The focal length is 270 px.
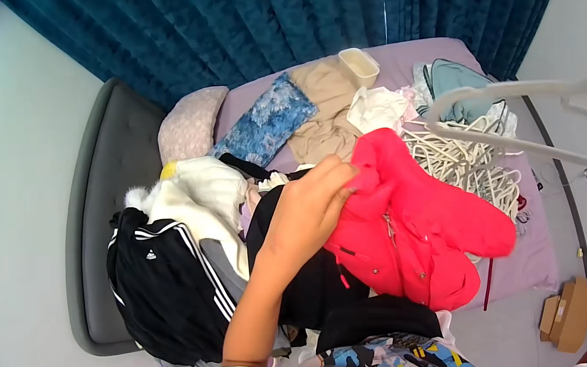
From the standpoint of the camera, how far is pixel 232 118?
1649 millimetres

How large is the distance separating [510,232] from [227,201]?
108.8 cm

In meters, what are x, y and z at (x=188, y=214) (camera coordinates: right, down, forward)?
(-0.384, 0.104, 0.908)

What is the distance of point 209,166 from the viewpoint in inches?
48.06

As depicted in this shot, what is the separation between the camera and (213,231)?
0.934m

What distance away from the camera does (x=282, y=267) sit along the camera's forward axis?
287 millimetres

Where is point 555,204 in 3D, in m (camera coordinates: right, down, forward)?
(1.748, 0.097, 1.138)

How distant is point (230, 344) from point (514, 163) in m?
1.421

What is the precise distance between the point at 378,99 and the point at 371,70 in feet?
0.552

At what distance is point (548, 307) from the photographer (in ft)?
3.053

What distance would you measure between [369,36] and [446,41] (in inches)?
19.76

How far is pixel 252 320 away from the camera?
316mm

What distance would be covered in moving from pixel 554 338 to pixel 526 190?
100.9 centimetres

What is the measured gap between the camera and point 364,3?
3.815 ft

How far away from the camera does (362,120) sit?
1.236m

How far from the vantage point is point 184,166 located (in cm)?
127.6

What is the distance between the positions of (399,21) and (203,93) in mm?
1294

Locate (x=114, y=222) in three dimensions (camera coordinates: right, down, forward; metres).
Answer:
(-0.792, 0.142, 0.961)
